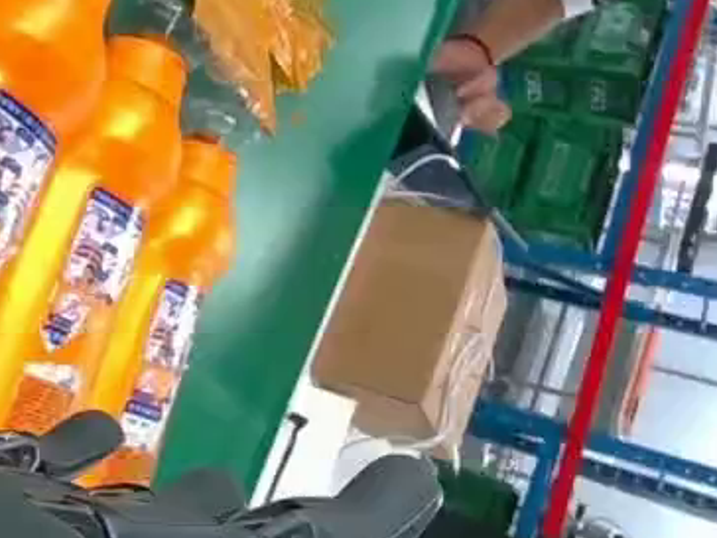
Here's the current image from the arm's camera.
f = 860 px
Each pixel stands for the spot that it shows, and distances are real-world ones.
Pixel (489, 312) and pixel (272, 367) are 29.1 cm apart.
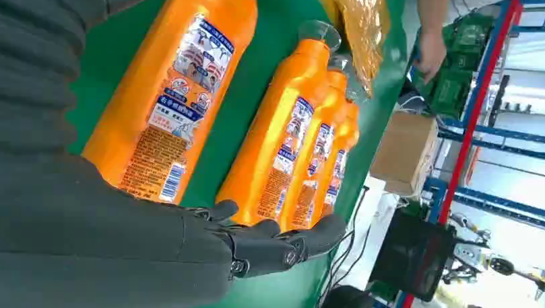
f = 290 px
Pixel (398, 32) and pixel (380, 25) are 13.0 cm apart.
